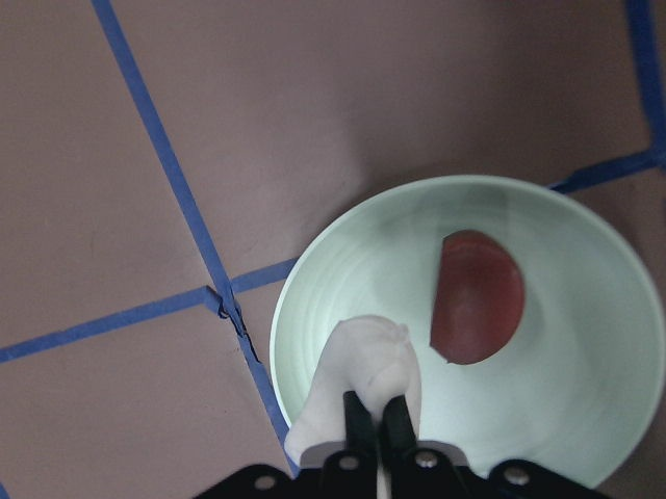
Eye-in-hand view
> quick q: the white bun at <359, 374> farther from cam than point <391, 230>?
No.
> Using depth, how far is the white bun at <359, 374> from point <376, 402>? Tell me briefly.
The distance separating the white bun at <359, 374> and point <376, 402> is roughly 1.3cm.
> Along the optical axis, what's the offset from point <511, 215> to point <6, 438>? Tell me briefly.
The range offset of point <6, 438> beyond point <511, 215> is 11.3cm.
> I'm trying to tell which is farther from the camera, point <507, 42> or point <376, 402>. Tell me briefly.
Depth comparison of point <507, 42> and point <376, 402>: the farther is point <507, 42>.
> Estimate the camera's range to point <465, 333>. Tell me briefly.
From where the picture was taken, point <465, 333> is about 22.8cm away.
